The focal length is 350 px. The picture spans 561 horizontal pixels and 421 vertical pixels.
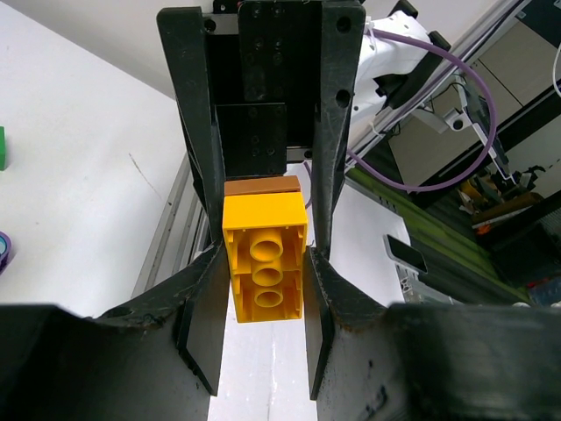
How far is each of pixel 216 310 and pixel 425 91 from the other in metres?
0.700

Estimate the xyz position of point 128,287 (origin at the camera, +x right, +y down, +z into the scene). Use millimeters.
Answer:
(-196, 95, 441)

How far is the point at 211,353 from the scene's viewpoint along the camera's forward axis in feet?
0.340

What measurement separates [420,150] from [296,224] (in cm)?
385.0

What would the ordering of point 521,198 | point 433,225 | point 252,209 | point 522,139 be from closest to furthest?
1. point 252,209
2. point 522,139
3. point 433,225
4. point 521,198

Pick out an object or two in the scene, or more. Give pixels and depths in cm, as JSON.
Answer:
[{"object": "yellow brick", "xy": [264, 263], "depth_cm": 13.8}]

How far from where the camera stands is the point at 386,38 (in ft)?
1.241

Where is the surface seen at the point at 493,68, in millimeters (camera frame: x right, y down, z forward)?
(1932, -1316, 3095)

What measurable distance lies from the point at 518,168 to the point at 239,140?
14.082 feet

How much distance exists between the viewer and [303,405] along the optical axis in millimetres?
490

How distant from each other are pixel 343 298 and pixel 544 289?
473.3 cm

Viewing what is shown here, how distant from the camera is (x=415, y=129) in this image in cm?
377.2

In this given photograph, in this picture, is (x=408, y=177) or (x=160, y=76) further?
(x=408, y=177)

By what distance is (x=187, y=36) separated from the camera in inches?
6.09

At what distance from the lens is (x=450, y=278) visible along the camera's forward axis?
3058 mm

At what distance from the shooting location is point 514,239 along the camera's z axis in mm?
3807

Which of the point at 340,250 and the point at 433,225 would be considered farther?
the point at 433,225

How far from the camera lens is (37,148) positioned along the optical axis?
0.478 metres
